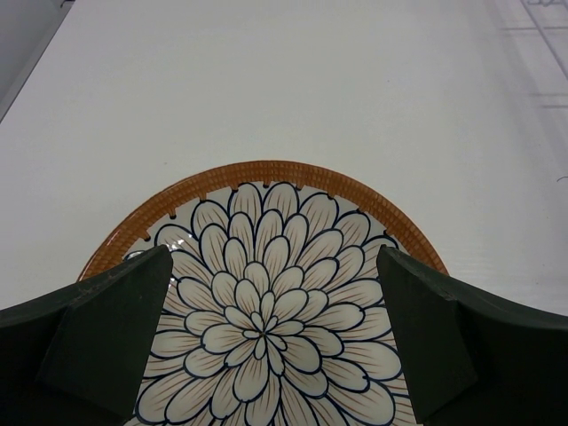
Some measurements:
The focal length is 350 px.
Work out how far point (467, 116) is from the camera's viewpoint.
11.2 in
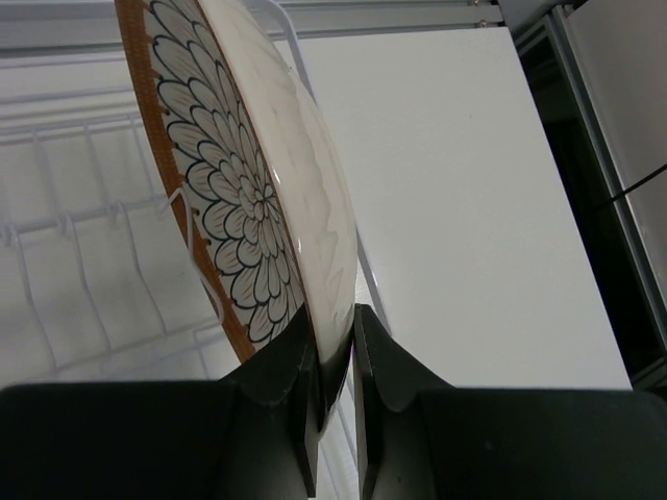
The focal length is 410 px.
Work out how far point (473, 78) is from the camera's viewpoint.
17.9 in
